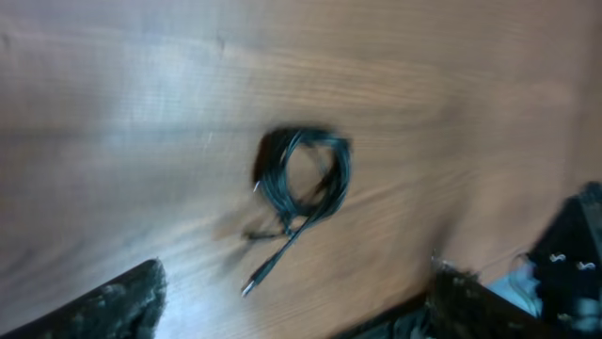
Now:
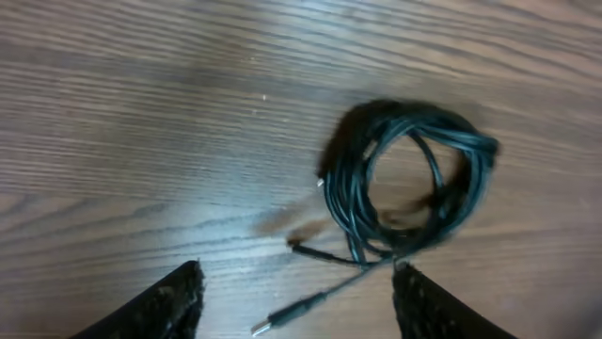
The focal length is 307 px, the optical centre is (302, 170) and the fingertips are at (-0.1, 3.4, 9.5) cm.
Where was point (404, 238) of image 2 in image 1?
[313, 212]
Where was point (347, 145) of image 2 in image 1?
[269, 157]
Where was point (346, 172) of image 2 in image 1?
[272, 173]
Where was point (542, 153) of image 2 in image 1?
[373, 143]
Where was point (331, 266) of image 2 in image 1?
[275, 245]
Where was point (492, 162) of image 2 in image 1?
[348, 153]
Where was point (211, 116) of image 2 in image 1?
[176, 155]
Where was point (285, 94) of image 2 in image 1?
[223, 130]
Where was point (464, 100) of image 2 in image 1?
[326, 118]
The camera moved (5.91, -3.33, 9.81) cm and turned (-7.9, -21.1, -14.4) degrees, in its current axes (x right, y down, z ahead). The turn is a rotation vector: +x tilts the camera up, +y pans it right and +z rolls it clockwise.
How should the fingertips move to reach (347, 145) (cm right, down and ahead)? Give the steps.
Match in image 1: (269, 157)
Lens distortion: small
With the camera's turn undone = (269, 157) rotated by (7.9, 21.1, 14.4) degrees = (394, 119)
Parallax in x = 394 − 347 = 47 px
Pixels from centre = 394 − 302 = 92 px
Depth = (focal length × move right − pixels from centre × move ahead) ÷ parallax = (307 × 5.91 − 92 × 9.81) ÷ 47 = (1814.37 − 902.52) ÷ 47 = 911.85 ÷ 47 = 19.4 cm
Right of the camera = (x − centre x) × depth ÷ focal length = (347 − 302) × 19.4 ÷ 307 = 2.8 cm
Down from the camera = (y − centre y) × depth ÷ focal length = (145 − 170) × 19.4 ÷ 307 = -1.6 cm
Offset = (right, down, depth) − fingertips = (2.8, -1.6, 19.4) − (-0.1, 3.4, 9.5) = (2.9, -5.0, 9.9) cm
Is that point where the fingertips would close? no
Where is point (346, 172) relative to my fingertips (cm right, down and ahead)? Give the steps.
Match in image 1: (272, 173)
Lens distortion: small
With the camera's turn undone = (272, 173) rotated by (7.9, 21.1, 14.4) degrees = (392, 137)
Parallax in x = 392 − 346 = 46 px
Pixels from centre = 392 − 302 = 90 px
Depth = (focal length × move right − pixels from centre × move ahead) ÷ parallax = (307 × 5.91 − 90 × 9.81) ÷ 46 = (1814.37 − 882.9) ÷ 46 = 931.47 ÷ 46 = 20.2 cm
Right of the camera = (x − centre x) × depth ÷ focal length = (346 − 302) × 20.2 ÷ 307 = 2.9 cm
Down from the camera = (y − centre y) × depth ÷ focal length = (172 − 170) × 20.2 ÷ 307 = 0.1 cm
Offset = (right, down, depth) − fingertips = (2.9, 0.1, 20.2) − (-0.1, 3.4, 9.5) = (3.0, -3.3, 10.7) cm
Is that point where the fingertips would close? no
